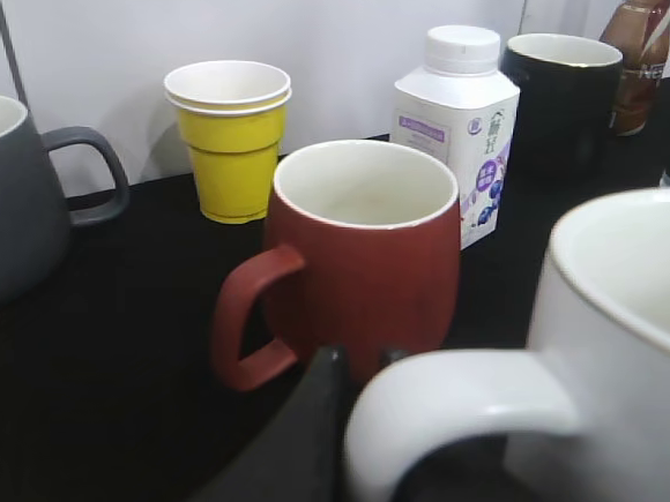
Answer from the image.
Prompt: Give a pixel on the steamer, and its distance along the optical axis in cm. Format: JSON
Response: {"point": null, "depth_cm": null}

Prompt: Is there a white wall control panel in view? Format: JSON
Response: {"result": false}

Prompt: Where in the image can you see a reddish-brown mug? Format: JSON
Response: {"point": [365, 259]}

